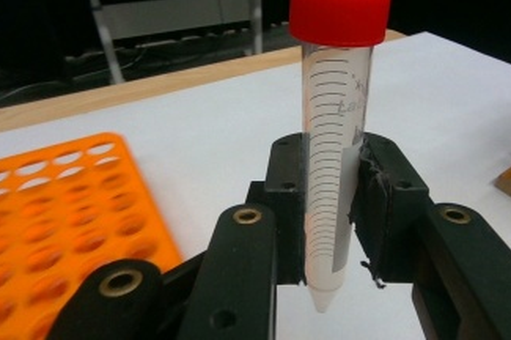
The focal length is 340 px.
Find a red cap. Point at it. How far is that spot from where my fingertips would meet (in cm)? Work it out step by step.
Where the fingertips would meet: at (328, 174), depth ~ 11.4 cm
Red cap: at (338, 5), depth ~ 6.6 cm
Forward = object depth - fingertip depth = 6.6 - 11.4 = -4.8 cm
Right of the fingertips ~ -0.2 cm
Down from the fingertips ~ -3.6 cm
Straight-line distance = sqrt(forward**2 + right**2 + down**2) = sqrt((-4.8)**2 + (-0.2)**2 + (-3.6)**2) = 6.0 cm
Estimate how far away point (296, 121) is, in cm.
39.0
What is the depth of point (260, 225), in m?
0.068
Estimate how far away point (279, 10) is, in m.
2.399
